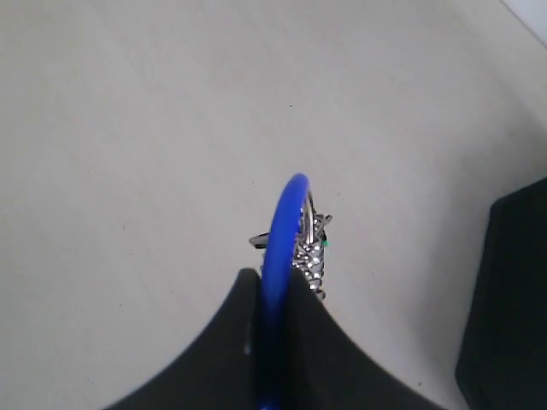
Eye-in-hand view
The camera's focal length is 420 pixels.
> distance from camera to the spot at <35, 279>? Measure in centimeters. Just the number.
41.5
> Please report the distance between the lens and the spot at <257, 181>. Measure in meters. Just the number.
0.445
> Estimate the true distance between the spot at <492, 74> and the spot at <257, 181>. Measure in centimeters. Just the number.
29.0
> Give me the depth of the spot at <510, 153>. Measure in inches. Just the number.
17.8
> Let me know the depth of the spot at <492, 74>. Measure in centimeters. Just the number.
47.5
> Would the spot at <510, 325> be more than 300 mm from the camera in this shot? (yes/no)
Yes
